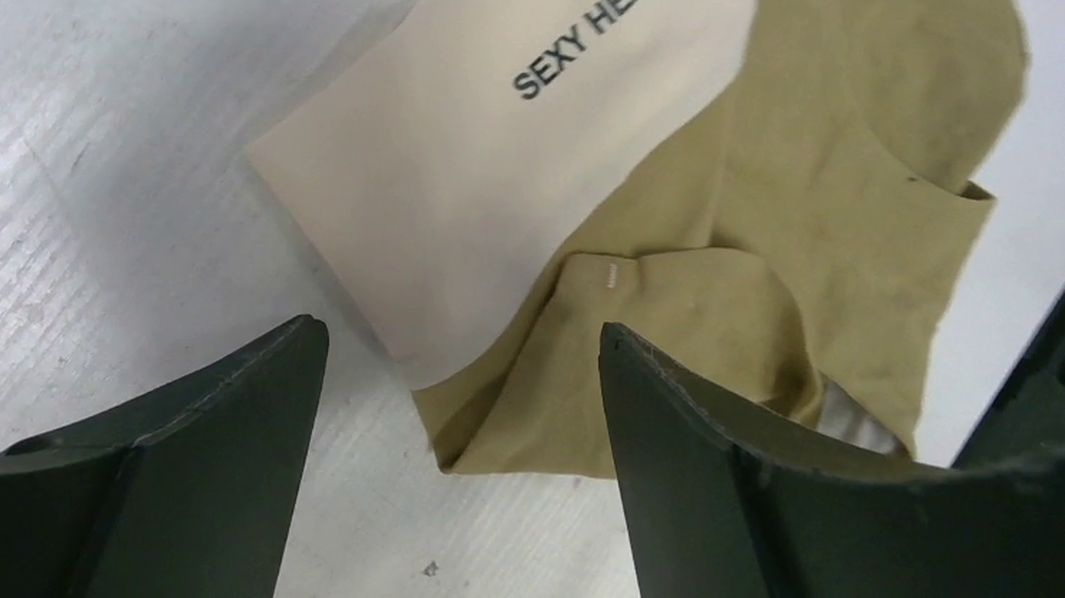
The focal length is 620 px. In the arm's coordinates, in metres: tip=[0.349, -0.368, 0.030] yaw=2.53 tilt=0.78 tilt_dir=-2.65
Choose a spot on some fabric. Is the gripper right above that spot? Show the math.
Fabric: at (440, 168)
Where the gripper would land: (436, 315)
Offset right in the image: about 0.001 m
Offset up in the image: about 0.039 m
Image right, in the arm's axes = (cos(yaw), sin(yaw)) = (cos(2.53), sin(2.53)) = (-0.819, 0.574)
Image up, in the arm's axes = (-sin(yaw), cos(yaw)) = (-0.574, -0.819)
Move = offset right * image right + offset up * image up = 0.001 * (-0.819, 0.574) + 0.039 * (-0.574, -0.819) = (-0.023, -0.031) m
Goal = tip + move = (0.349, -0.368) + (-0.023, -0.031) = (0.326, -0.399) m
Length of the move = sqrt((-0.023)^2 + (-0.031)^2) = 0.039 m
Lined up (within 0.02 m)? 0.039 >= 0.02, so no
